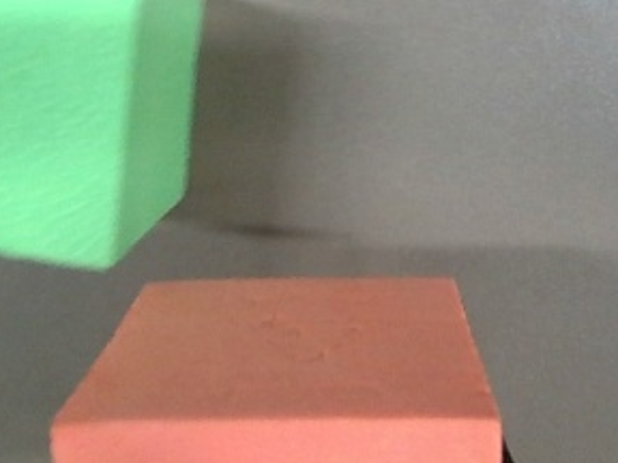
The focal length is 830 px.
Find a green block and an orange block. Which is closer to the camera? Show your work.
Green block: pixel (16, 99), depth ≈ 17.4 cm
Orange block: pixel (277, 444), depth ≈ 10.8 cm
Depths: 10.8 < 17.4
Answer: orange block
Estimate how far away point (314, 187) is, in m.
0.233
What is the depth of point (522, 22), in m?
0.225
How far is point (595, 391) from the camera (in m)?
0.236
